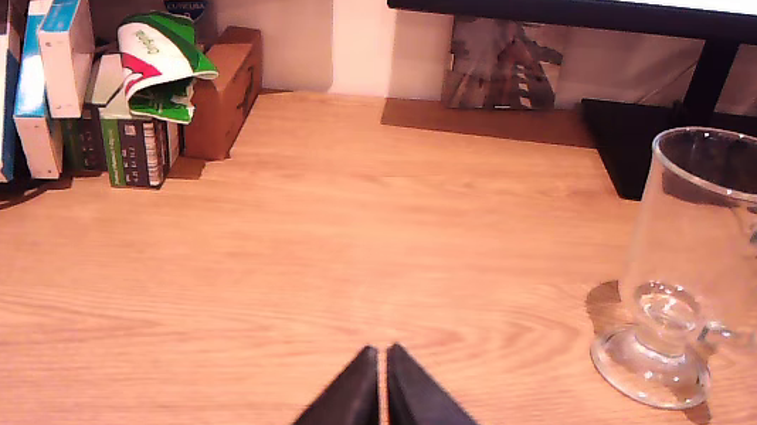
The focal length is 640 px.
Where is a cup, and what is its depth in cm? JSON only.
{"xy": [713, 272], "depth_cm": 24.8}
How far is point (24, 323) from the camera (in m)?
0.30
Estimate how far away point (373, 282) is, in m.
0.35
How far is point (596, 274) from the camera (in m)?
0.38
